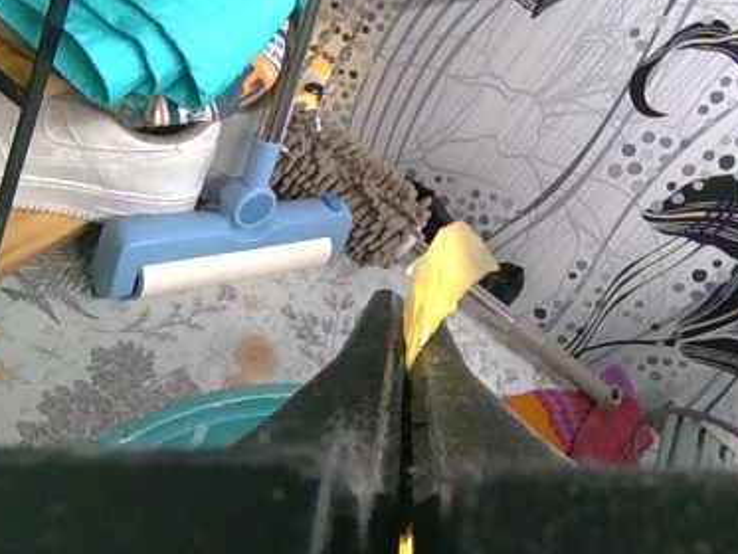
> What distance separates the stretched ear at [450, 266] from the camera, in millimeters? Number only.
142
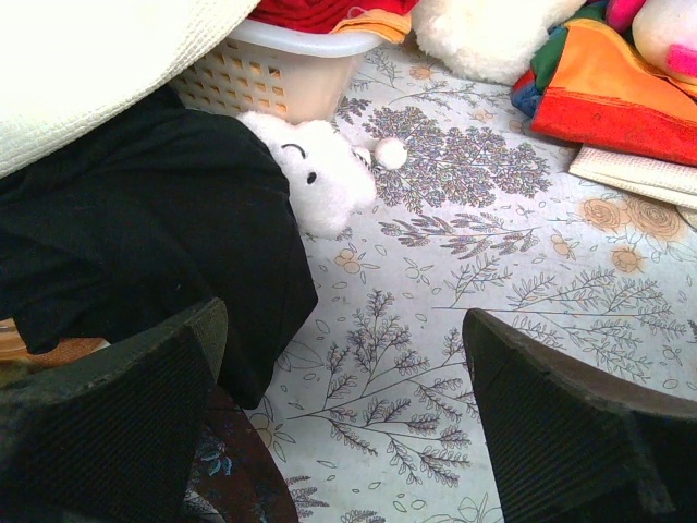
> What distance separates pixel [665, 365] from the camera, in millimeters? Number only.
252
